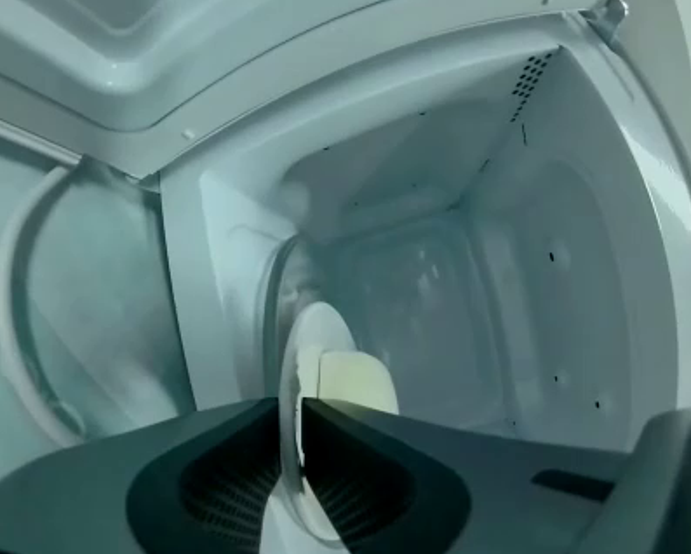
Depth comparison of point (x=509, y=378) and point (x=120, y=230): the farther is point (x=509, y=378).
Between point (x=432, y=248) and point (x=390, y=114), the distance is 233 mm.
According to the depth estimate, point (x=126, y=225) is 106 mm from the camera.
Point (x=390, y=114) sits 108 mm from the camera.
